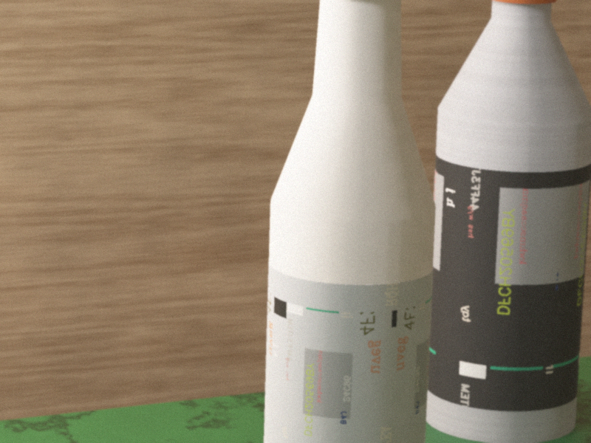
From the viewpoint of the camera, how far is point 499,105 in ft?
2.915

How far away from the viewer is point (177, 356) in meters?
1.307

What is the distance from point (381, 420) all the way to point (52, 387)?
56.6cm

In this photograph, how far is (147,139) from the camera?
1266mm

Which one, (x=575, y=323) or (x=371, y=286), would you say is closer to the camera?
(x=371, y=286)

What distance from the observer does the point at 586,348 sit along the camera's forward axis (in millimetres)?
1436

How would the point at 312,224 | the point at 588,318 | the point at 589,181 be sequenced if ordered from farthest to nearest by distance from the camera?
the point at 588,318, the point at 589,181, the point at 312,224

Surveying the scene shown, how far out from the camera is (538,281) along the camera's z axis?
902 millimetres

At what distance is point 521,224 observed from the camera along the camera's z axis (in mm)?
895

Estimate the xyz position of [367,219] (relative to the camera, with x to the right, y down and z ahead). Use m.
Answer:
(0.025, -0.001, 0.722)

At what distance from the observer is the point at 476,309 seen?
90.7 cm

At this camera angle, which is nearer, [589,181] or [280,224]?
[280,224]

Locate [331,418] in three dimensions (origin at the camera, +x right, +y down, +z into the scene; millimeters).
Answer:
(13, 70, 739)

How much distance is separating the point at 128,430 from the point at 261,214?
40.6 cm

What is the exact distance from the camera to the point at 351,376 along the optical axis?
2.409ft

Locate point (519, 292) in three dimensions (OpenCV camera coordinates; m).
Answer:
(0.098, 0.031, 0.901)

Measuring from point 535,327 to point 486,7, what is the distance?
47.6 centimetres

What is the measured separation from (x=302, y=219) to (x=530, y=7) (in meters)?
0.215

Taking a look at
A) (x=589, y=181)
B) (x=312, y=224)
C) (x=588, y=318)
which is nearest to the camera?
(x=312, y=224)

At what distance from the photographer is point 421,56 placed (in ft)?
4.371

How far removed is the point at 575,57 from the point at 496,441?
1.698 feet

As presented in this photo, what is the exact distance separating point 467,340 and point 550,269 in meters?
0.049
